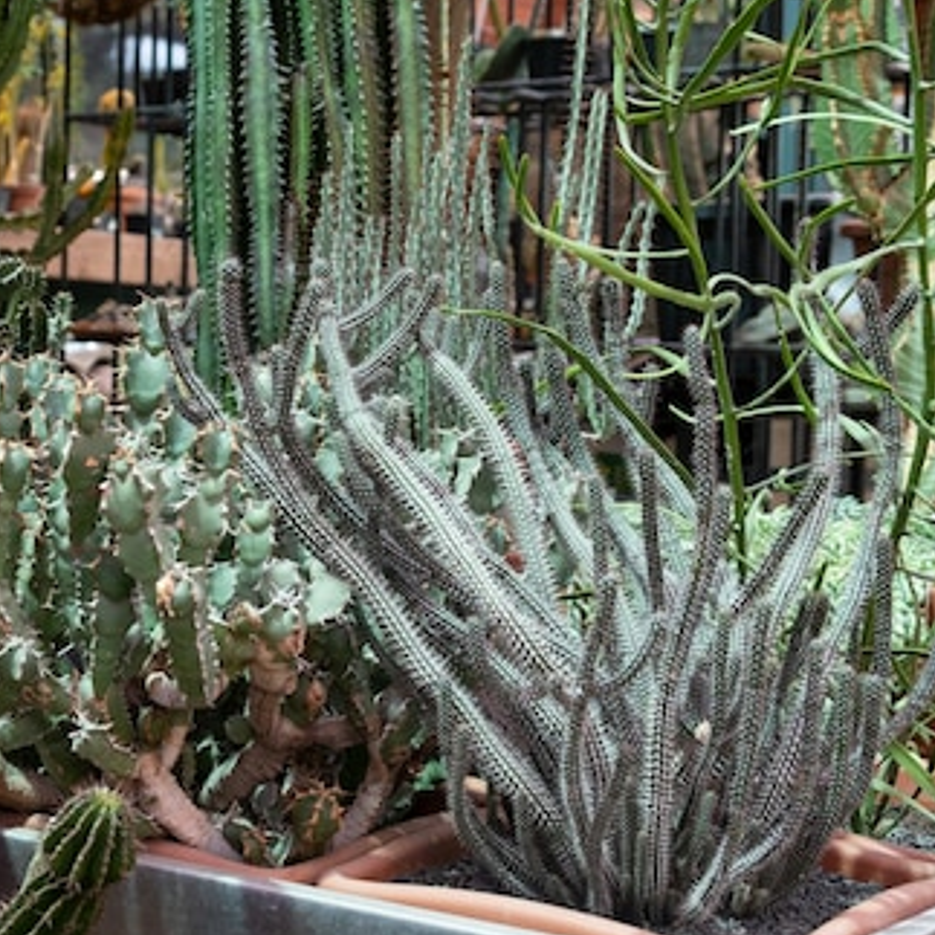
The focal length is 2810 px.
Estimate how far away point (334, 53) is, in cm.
279.9
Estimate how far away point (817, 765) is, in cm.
203.2
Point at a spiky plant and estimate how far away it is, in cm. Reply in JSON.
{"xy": [591, 594], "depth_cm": 220.4}
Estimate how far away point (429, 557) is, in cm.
213.9
